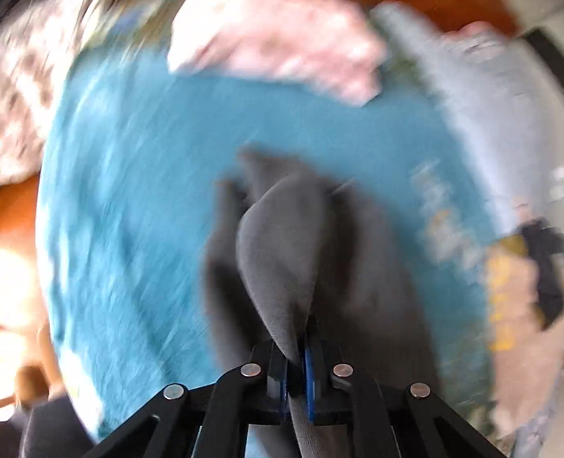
1. Estimate, in the real 3D scene, the distance from the teal cloth at (158, 197) to the point at (96, 363). In inches, please. Reply in plain English.
My estimate is 5.8 in.
2. Which one's nearer, the point at (497, 232) or the teal cloth at (158, 197)? Reply in plain English.
That would be the teal cloth at (158, 197).
3. What's the distance from my viewpoint to the point at (84, 309), in inches? Reply in plain English.
5.5 in.
4. How much farther off is the point at (395, 111) than the point at (90, 221), in inches? Reply in plain English.
The gap is 8.8 in.
5. How far apart are the point at (217, 186) and the point at (135, 78) in real space, point to point, in inches? Reply in plain English.
It's about 7.2 in.
6. Looking at this photo, what's the depth of the point at (217, 186), in inches? Reply in plain English.
8.3 in or so.
